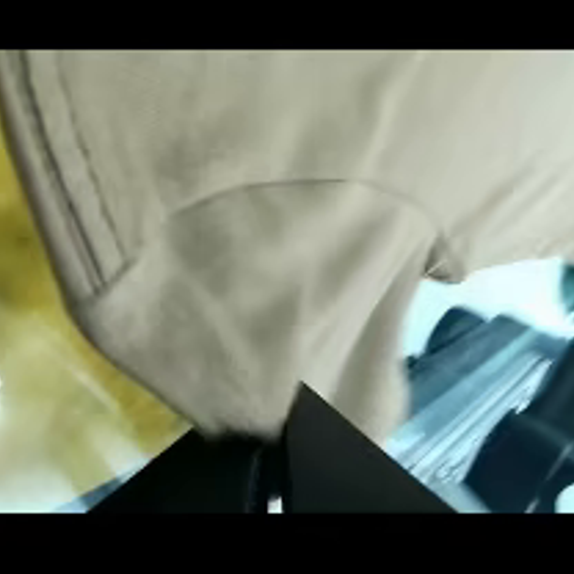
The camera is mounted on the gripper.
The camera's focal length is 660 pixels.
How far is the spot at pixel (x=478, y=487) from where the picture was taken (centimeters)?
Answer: 70.5 cm
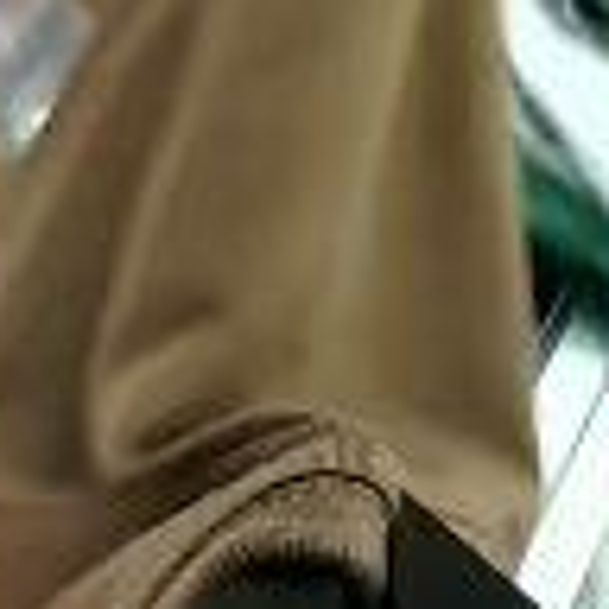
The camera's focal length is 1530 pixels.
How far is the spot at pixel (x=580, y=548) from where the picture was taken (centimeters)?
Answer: 86.8 cm
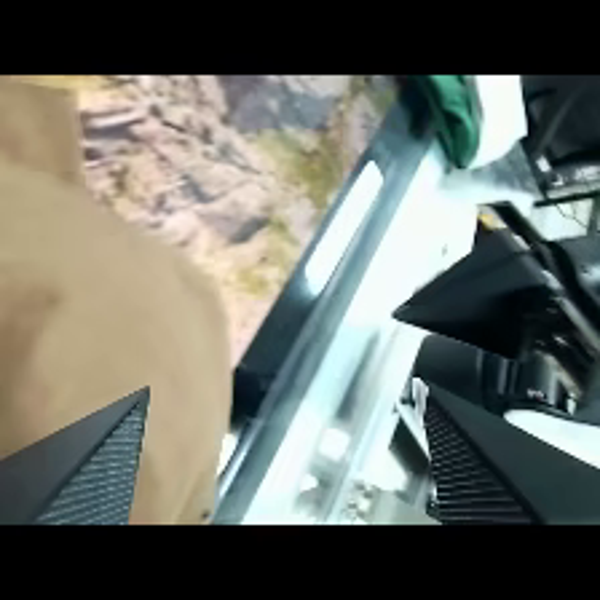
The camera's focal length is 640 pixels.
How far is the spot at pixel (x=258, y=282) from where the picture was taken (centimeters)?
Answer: 55.1 cm
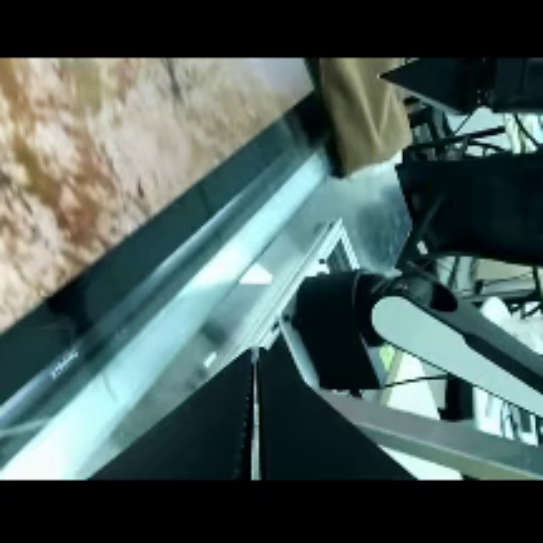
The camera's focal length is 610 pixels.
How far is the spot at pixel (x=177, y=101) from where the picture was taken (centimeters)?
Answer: 61.0 cm
